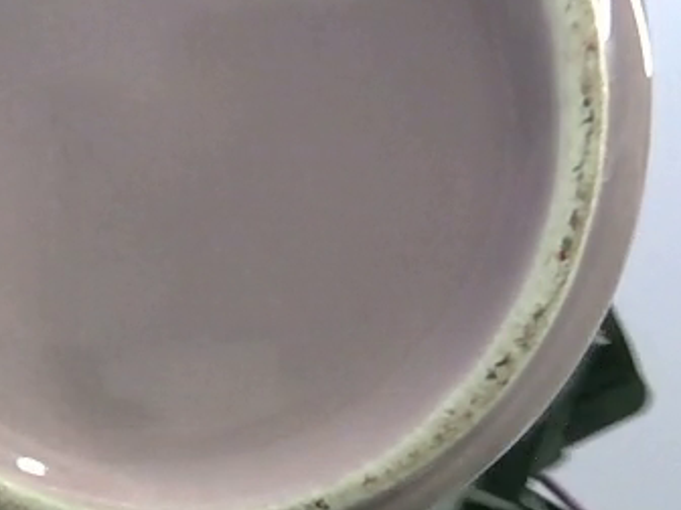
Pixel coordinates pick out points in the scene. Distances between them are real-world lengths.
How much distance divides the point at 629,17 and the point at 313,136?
0.03 m

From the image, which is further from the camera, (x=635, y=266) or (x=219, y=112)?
(x=635, y=266)

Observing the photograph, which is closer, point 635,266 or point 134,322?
point 134,322

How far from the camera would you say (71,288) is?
8.0cm

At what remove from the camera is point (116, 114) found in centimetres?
8.0

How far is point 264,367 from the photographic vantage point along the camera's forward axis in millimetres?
82

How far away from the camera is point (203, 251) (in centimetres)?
8.1

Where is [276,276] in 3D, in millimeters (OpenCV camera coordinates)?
(-7, 2, 81)

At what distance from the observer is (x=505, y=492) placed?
1.002 feet

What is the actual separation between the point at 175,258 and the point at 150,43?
2.1 centimetres

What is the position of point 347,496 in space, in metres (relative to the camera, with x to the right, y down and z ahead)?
(0.001, 0.023, 0.073)

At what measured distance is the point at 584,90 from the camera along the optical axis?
76 millimetres

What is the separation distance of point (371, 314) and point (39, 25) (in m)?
0.04

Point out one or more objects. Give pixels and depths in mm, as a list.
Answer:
- mauve mug (163, 187): 81 mm

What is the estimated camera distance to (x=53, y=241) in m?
0.08

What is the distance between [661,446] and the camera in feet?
2.20

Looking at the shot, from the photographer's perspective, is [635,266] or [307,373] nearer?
[307,373]
